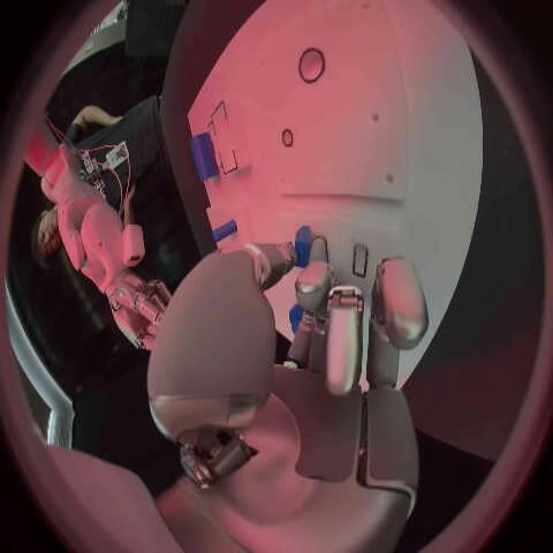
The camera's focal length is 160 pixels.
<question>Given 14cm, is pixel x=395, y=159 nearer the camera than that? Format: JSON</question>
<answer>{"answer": true}</answer>
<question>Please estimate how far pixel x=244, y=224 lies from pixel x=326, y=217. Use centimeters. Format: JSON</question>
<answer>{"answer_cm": 12.5}</answer>
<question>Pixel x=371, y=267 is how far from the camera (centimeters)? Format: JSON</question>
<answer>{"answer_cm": 11.3}</answer>
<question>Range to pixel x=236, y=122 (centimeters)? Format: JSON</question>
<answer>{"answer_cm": 13.8}</answer>
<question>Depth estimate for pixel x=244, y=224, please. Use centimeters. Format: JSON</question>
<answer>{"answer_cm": 21.1}</answer>
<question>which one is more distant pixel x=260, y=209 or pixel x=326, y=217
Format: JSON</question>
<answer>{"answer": "pixel x=260, y=209"}</answer>
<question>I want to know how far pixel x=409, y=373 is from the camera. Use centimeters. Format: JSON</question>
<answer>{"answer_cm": 12.3}</answer>
